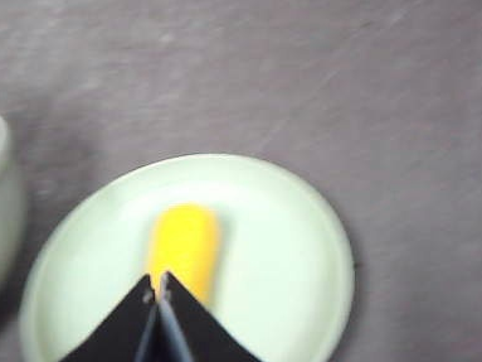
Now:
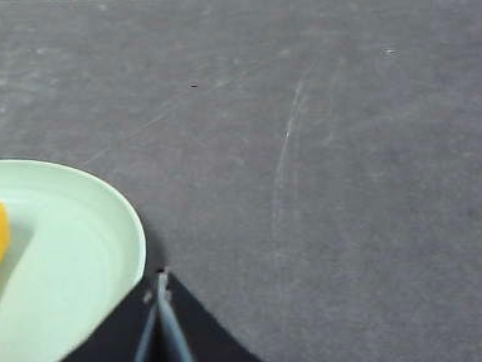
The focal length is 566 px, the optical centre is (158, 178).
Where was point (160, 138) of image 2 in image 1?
[337, 101]
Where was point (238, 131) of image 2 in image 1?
[421, 87]
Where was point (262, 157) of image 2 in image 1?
[450, 121]
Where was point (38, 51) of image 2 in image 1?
out of view
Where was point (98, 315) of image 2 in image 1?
[309, 316]
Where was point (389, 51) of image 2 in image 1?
out of view
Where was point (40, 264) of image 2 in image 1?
[248, 259]
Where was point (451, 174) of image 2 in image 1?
out of view
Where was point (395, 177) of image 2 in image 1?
out of view
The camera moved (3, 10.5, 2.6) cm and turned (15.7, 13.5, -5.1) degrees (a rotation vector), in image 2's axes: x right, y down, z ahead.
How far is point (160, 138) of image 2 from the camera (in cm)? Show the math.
In image 1: (337, 101)
Lens distortion: small
With the camera's turn undone = (337, 101) rotated by (-15.7, -13.5, 5.1) degrees = (197, 267)
Shift in y = 267 - 138 = 129 px
Pixels from centre = 267 - 178 = 89 px
Depth = (focal length * move down - pixels from centre * move ahead) / shift = (566 * 10.5 - 89 * 2.6) / 129 = (5943 - 231.4) / 129 = 5711.6 / 129 = 44.3 cm
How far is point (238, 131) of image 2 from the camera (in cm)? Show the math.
In image 1: (421, 87)
Lens distortion: small
With the camera's turn undone = (421, 87) rotated by (-15.7, -13.5, 5.1) degrees = (271, 261)
Shift in y = 261 - 131 = 130 px
Pixels from centre = 261 - 178 = 83 px
Depth = (focal length * move down - pixels from centre * move ahead) / shift = (566 * 10.5 - 83 * 2.6) / 130 = (5943 - 215.8) / 130 = 5727.2 / 130 = 44.1 cm
